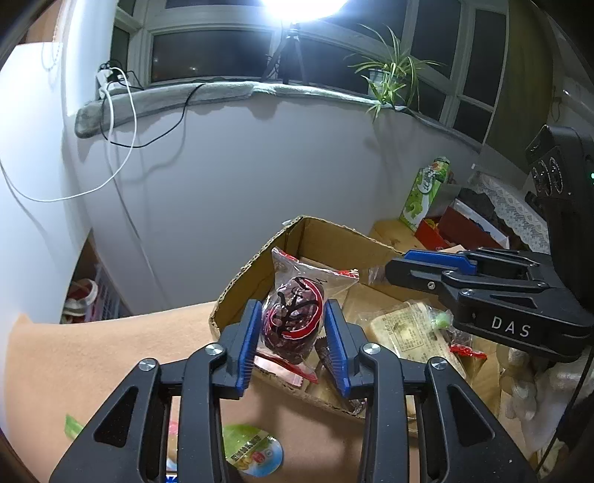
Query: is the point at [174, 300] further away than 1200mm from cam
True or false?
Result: False.
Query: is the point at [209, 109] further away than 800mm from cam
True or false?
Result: False.
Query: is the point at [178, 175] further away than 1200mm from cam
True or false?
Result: False.
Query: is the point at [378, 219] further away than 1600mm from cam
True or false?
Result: False.
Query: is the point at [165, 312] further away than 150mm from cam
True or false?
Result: True.
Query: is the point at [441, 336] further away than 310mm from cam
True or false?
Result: False.
